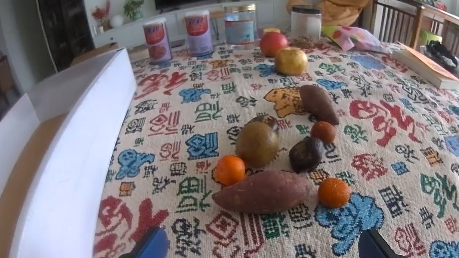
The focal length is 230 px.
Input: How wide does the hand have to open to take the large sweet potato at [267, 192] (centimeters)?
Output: It measures about 3.8 cm.
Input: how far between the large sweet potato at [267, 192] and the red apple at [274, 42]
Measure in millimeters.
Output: It's about 410 mm.
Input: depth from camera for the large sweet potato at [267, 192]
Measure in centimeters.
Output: The depth is 20.5 cm.
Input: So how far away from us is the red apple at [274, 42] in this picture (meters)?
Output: Somewhere near 0.478 m.
